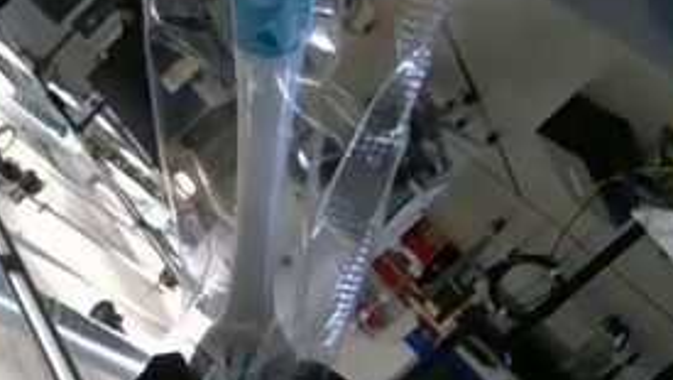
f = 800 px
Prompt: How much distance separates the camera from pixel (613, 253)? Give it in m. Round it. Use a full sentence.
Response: In this image, the depth of pixel (613, 253) is roughly 3.52 m.

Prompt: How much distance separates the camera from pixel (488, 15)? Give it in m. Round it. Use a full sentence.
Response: In this image, the depth of pixel (488, 15) is roughly 3.56 m.

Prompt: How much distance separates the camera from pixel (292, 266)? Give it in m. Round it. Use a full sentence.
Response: In this image, the depth of pixel (292, 266) is roughly 0.09 m.

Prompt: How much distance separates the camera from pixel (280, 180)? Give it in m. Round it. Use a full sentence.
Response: In this image, the depth of pixel (280, 180) is roughly 0.08 m.

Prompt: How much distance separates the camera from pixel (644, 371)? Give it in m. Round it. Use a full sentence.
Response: In this image, the depth of pixel (644, 371) is roughly 3.31 m.

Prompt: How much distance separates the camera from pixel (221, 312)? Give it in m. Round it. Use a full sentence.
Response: In this image, the depth of pixel (221, 312) is roughly 0.09 m.

